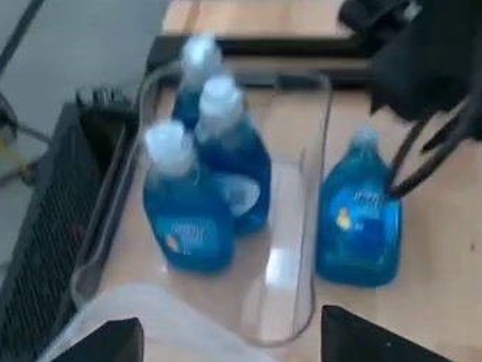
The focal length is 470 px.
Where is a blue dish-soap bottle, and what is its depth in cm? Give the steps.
Position in the image: (358, 254)
Edges: (321, 205), (402, 208)
Span in pixels = √((402 − 321)² + (208 − 205)²) = 81 px
Physical span ≈ 6.9 cm
Distance = focal length × physical span / span in pixels = 470 × 6.9 / 81 = 40.0 cm
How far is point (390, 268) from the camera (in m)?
0.389
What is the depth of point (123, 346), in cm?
8.5
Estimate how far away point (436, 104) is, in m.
0.305
